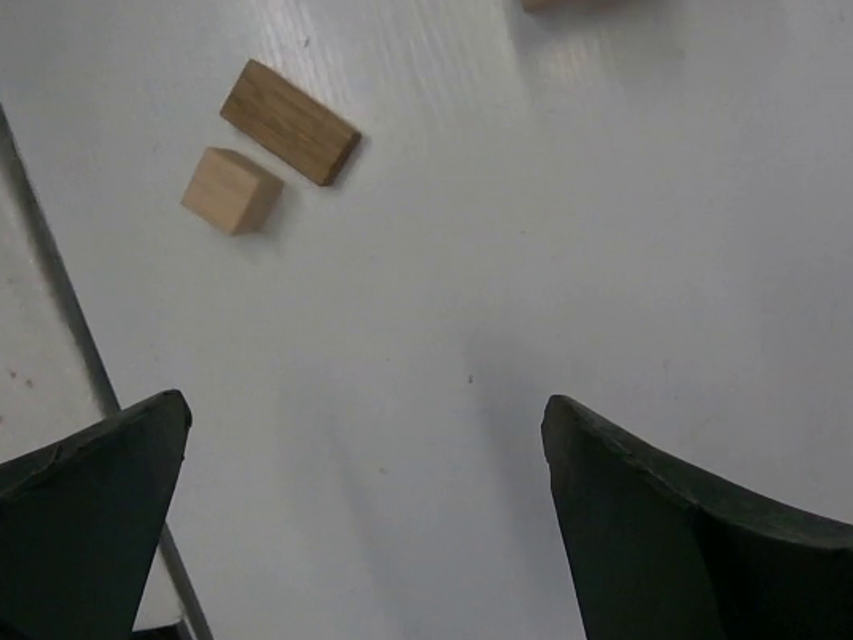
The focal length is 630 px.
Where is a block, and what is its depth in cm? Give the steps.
Location: (268, 109)
Edges: (235, 85), (344, 161)
Apparent span = √((344 − 235)² + (161 − 85)²) = 133 px
Physical span ≈ 6.0 cm
Distance from the camera = focal length × physical span ÷ apparent span = 630 × 6.0 ÷ 133 = 28.4 cm
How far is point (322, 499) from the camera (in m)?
0.340
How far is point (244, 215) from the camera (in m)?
0.284
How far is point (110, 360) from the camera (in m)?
0.347
